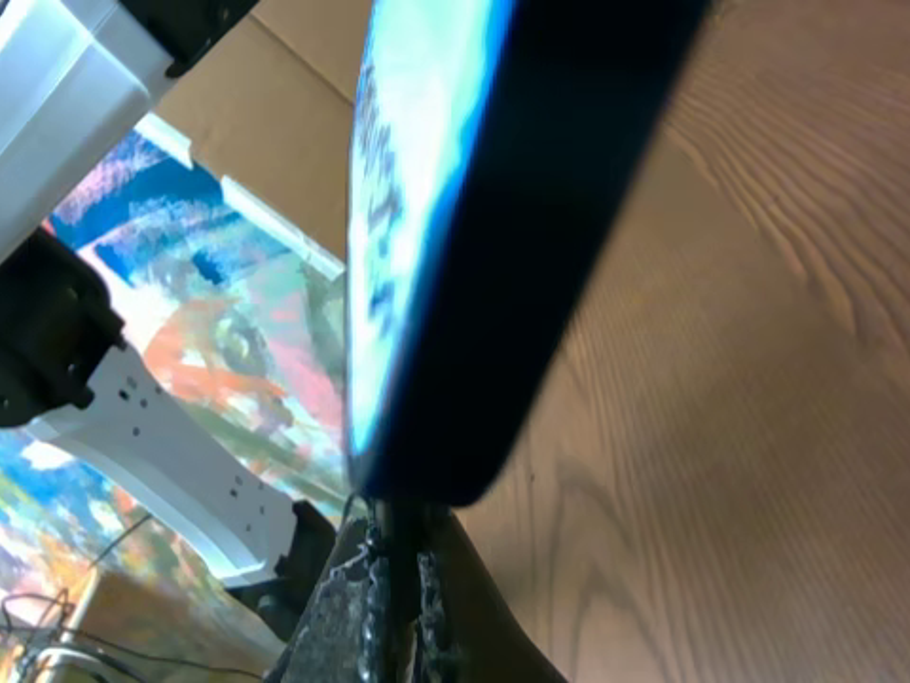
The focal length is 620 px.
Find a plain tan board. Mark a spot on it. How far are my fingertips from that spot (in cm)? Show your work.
Where the fingertips would meet: pixel (383, 564), depth ≈ 9.5 cm
Plain tan board: pixel (262, 114), depth ≈ 83.8 cm
Forward = object depth − fingertip depth = 83.8 − 9.5 = 74.3 cm
Right of the fingertips ≈ -16.7 cm
Down from the fingertips ≈ -34.0 cm
Distance = √(forward² + right² + down²) = √(74.3² + (-16.7)² + (-34.0)²) = 83.4 cm
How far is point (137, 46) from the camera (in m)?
0.24
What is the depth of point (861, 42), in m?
0.51
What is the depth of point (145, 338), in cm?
109.6
